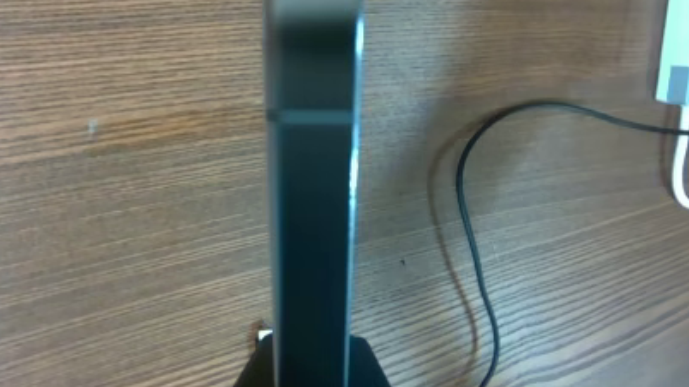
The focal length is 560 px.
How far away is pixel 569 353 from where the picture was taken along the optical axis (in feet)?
1.576

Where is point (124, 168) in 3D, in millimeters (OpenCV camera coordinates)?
(-103, -12, 255)

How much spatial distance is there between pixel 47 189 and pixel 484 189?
26.5cm

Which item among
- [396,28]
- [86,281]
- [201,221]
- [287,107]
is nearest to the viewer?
[287,107]

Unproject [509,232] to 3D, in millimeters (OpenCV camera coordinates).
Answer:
(117, 27, 403)

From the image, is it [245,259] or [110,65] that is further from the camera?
[245,259]

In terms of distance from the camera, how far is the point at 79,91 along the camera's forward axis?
0.776 ft

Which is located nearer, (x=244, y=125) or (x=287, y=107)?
(x=287, y=107)

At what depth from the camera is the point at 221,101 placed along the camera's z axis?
27.1cm

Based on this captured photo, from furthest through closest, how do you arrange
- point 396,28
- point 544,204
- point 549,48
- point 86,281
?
point 544,204, point 549,48, point 396,28, point 86,281

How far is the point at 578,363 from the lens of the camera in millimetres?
492

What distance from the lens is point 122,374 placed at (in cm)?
28.1

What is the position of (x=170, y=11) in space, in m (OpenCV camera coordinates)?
(-0.080, -0.084, 0.247)

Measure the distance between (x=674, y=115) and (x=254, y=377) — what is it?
19.63 inches

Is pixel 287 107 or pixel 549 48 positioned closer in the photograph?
pixel 287 107

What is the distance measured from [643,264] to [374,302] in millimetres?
288

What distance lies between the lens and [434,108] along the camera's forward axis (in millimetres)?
340

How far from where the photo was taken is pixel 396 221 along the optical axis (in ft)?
1.138

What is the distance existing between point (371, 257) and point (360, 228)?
2.2cm

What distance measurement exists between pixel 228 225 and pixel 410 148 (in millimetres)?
120

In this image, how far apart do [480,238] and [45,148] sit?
10.90 inches

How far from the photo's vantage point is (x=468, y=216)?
377mm

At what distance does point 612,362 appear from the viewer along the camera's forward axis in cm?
51.9
